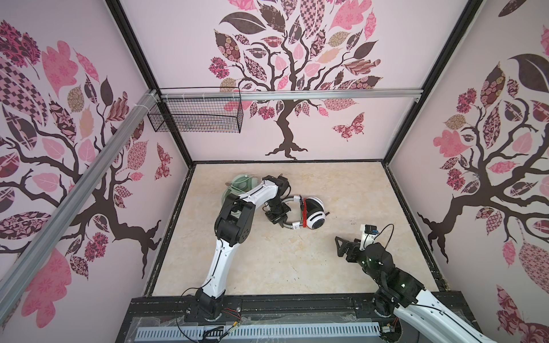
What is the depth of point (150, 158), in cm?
86.2
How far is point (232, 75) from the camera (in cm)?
88.3
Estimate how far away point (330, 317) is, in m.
0.74
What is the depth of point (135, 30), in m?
0.75
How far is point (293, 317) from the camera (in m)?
0.74
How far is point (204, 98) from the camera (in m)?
0.92
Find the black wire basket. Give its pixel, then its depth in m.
(226, 115), 0.810 m
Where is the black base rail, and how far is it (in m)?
(151, 309), 0.768 m
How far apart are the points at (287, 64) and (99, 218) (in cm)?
86.8
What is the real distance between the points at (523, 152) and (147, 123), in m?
1.26
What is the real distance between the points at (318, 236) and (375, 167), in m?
0.58
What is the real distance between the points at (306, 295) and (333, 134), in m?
0.81
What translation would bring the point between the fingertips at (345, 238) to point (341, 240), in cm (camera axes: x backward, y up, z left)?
6.9, 1.4, 3.6
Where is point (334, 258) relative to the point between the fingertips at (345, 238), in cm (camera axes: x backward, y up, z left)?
-6.0, -10.0, 2.6
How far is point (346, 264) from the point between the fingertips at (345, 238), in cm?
12.7
